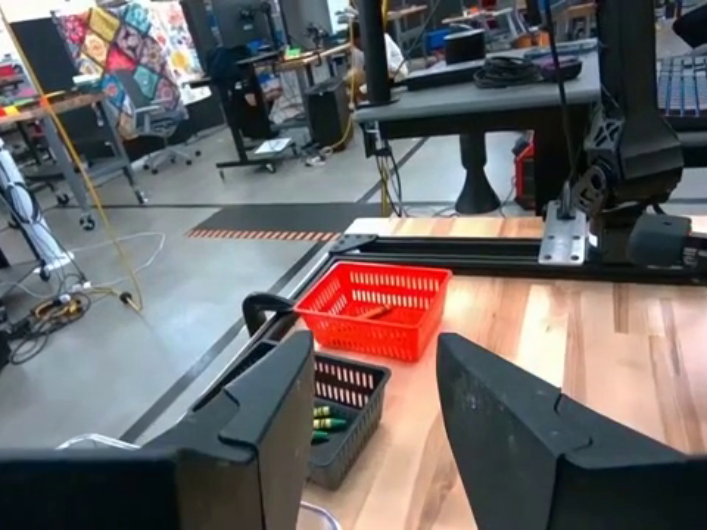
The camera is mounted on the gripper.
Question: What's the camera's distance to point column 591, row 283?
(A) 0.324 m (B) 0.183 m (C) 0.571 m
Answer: (C) 0.571 m

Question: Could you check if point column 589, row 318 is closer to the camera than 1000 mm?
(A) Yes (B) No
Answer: (A) Yes

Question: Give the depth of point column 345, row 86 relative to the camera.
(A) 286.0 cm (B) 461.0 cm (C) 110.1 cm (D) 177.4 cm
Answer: (B) 461.0 cm

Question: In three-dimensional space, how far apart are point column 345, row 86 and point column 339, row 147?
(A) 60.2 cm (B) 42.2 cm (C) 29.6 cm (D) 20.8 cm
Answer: (A) 60.2 cm

